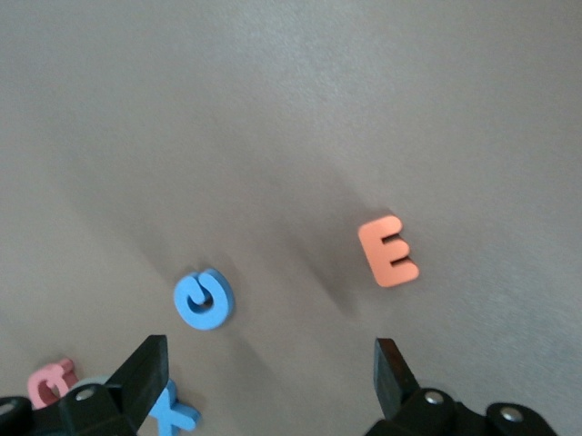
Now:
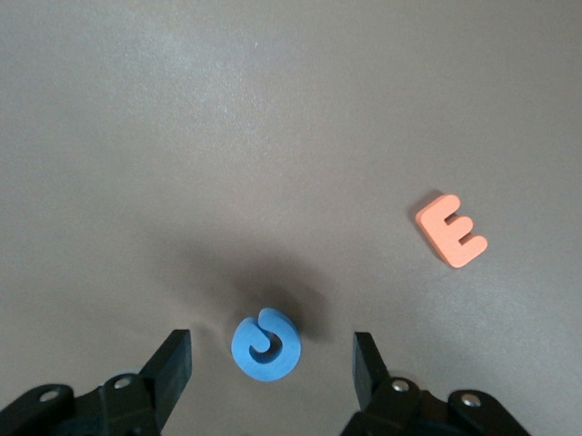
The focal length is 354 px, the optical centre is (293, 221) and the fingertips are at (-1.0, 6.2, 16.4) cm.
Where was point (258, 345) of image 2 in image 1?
[195, 297]
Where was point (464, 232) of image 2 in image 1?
[398, 256]
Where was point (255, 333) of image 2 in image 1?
[194, 287]
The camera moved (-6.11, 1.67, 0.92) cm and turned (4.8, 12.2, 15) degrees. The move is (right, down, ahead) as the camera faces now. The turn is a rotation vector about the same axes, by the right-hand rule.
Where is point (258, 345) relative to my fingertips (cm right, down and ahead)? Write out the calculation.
In image 1: (195, 297)
Lens distortion: small
Without the rotation = (195, 297) rotated by (-4.8, -12.2, -15) degrees = (135, 372)
Shift in x = 135 - 258 = -123 px
Pixels from centre = 135 - 293 = -158 px
Depth = (focal length * move right - pixels from centre * move ahead) / shift = (354 * (-6.11) - (-158) * 0.92) / (-123) = (-2162.94 - (-145.36)) / (-123) = -2017.58 / (-123) = 16.4 cm
Right of the camera = (x - centre x) * depth / focal length = (258 - 293) * 16.4 / 354 = -1.6 cm
Down from the camera = (y - centre y) * depth / focal length = (345 - 221) * 16.4 / 354 = 5.7 cm
Offset = (right, down, depth) - fingertips = (-1.6, 5.7, 16.4) - (-1.0, 6.2, 16.4) = (-0.6, -0.5, 0.0) cm
Would the fingertips close on that exact spot? yes
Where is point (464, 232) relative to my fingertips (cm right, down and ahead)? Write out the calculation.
In image 1: (398, 256)
Lens distortion: small
Without the rotation = (398, 256) rotated by (-4.8, -12.2, -15) degrees = (330, 266)
Shift in x = 330 - 464 = -134 px
Pixels from centre = 330 - 293 = 37 px
Depth = (focal length * move right - pixels from centre * move ahead) / shift = (354 * (-6.11) - 37 * 0.92) / (-134) = (-2162.94 - 34.04) / (-134) = -2196.98 / (-134) = 16.4 cm
Right of the camera = (x - centre x) * depth / focal length = (464 - 293) * 16.4 / 354 = 7.9 cm
Down from the camera = (y - centre y) * depth / focal length = (232 - 221) * 16.4 / 354 = 0.5 cm
Offset = (right, down, depth) - fingertips = (7.9, 0.5, 16.4) - (-1.0, 6.2, 16.4) = (8.9, -5.7, 0.0) cm
Would the fingertips close on that exact spot? no
